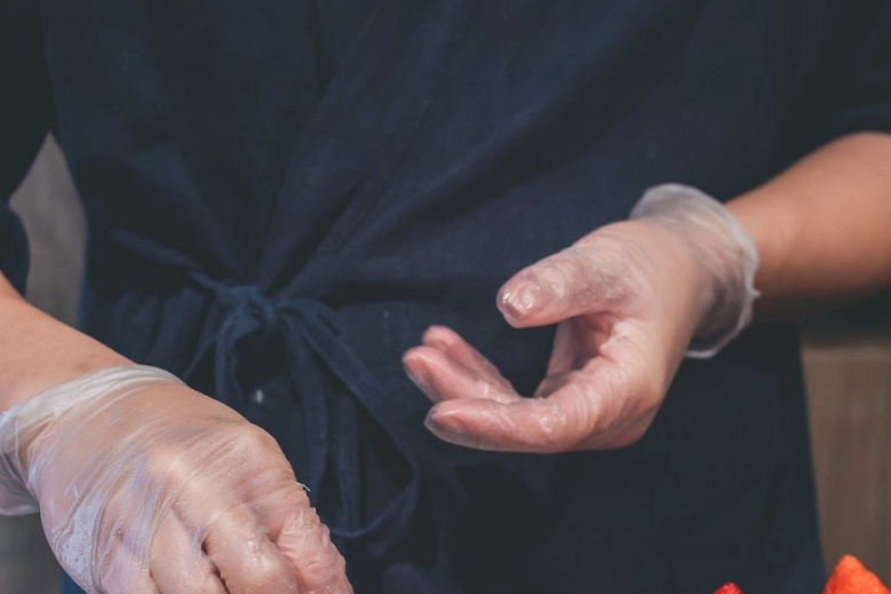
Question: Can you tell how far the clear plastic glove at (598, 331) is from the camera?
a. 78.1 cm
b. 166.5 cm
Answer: a.

